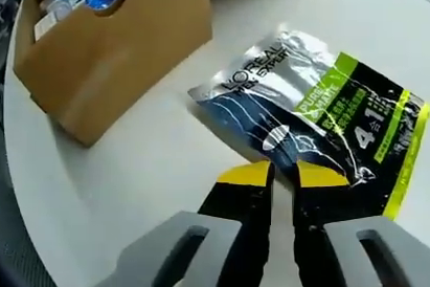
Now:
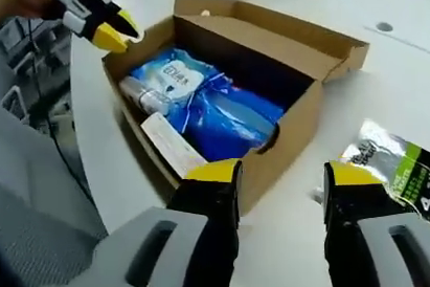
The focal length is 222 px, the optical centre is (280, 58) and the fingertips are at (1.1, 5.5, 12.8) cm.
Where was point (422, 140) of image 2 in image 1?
[360, 54]
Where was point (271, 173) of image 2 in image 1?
[136, 67]
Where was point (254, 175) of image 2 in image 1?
[92, 46]
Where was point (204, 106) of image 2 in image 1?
out of view
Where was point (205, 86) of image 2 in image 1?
out of view
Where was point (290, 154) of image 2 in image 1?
[171, 52]
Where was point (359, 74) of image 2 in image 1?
out of view
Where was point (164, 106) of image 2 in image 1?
[62, 9]
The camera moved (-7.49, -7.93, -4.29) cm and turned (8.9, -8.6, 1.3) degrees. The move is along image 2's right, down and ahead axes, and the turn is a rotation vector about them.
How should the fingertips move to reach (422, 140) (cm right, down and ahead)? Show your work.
Match in image 1: (360, 54)
Lens distortion: too large to triangulate
Depth ≈ 22.5 cm
Right of the camera ≈ 17.8 cm
Down from the camera ≈ 10.4 cm
From the fingertips = (right, down, depth) − fingertips = (17.8, 10.4, 22.5) − (1.1, 5.5, 12.8) = (16.7, 4.9, 9.7) cm
Would closing now pinch that exact spot? no
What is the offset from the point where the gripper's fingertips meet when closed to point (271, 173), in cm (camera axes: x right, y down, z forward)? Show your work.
Match in image 1: (136, 67)
Lens distortion: too large to triangulate
Depth ≈ 18.5 cm
Right of the camera ≈ -0.9 cm
Down from the camera ≈ 10.6 cm
From the fingertips = (right, down, depth) − fingertips = (-0.9, 10.6, 18.5) − (1.1, 5.5, 12.8) = (-2.0, 5.1, 5.7) cm
Would closing now pinch that exact spot? no
